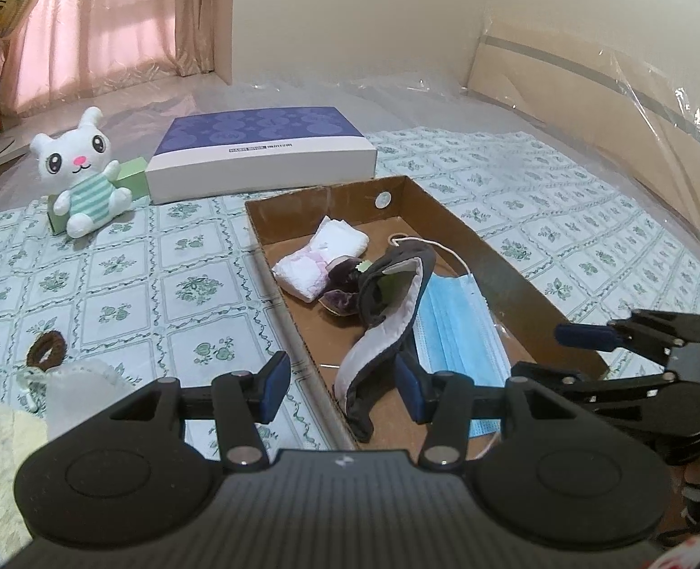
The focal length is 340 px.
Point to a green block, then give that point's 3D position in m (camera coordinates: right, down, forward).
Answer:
(132,175), at (-0.342, -0.169, 0.430)

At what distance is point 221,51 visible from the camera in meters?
1.182

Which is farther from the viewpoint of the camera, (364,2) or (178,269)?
(364,2)

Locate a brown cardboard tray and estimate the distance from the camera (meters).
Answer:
[480,243], 0.335 meters

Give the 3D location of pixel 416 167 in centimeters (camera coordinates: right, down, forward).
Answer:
(12.3, -21.4, 58.7)

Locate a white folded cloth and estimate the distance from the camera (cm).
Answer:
[321,261], 34.8 cm

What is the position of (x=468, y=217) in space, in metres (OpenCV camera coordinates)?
(0.179, -0.100, 0.482)

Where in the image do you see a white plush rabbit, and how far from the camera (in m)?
(86, 171), 0.339 m

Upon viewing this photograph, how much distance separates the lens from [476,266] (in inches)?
13.69

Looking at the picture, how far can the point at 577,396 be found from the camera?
14.4 cm

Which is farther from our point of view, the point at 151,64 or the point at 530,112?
the point at 151,64

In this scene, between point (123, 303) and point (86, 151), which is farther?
point (86, 151)

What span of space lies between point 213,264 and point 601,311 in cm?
49.7

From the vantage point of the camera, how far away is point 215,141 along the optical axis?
1.583 feet

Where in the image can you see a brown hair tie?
(46, 349)

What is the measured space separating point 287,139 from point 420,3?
1.272 m

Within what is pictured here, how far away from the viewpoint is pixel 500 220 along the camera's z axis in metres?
0.484

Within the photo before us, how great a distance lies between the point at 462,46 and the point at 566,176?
112.0 centimetres

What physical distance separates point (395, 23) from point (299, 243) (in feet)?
4.443

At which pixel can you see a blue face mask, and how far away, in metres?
[457,334], 0.305 metres

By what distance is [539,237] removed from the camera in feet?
1.518

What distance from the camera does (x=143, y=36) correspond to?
3.943ft

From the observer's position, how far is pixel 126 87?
132.1 centimetres
